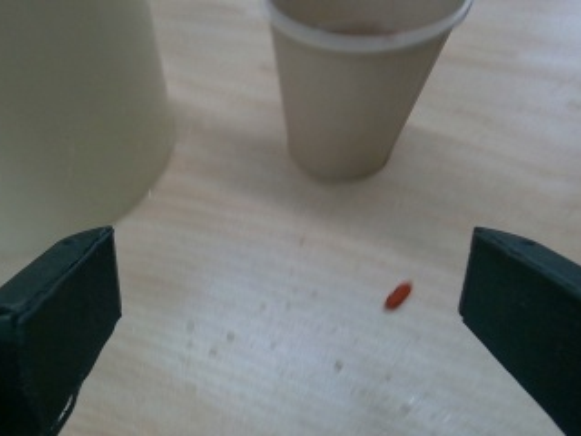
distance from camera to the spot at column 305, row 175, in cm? The camera is 20.0cm from the spot at column 305, row 175.
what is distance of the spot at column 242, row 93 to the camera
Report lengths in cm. The spot at column 242, row 93 sits about 23.1cm away.
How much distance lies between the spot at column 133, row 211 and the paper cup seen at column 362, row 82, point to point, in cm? Around 12.0cm, point to point.
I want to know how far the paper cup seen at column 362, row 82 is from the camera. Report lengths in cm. Around 14.5cm.
